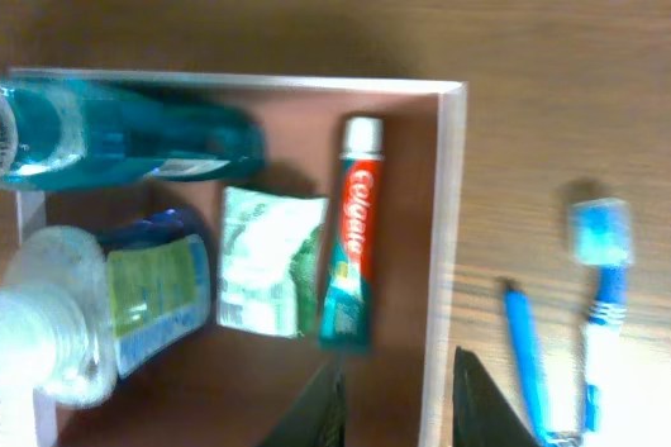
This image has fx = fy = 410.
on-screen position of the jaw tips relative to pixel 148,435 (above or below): Above
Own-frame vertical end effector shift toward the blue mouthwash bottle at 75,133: Up
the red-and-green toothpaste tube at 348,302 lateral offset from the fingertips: 2 cm to the left
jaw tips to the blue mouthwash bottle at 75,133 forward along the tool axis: 6 cm
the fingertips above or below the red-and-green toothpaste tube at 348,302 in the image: Below
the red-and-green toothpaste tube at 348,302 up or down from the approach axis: Down
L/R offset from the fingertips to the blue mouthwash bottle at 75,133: 10 cm to the left
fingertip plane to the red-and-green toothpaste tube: 14 cm
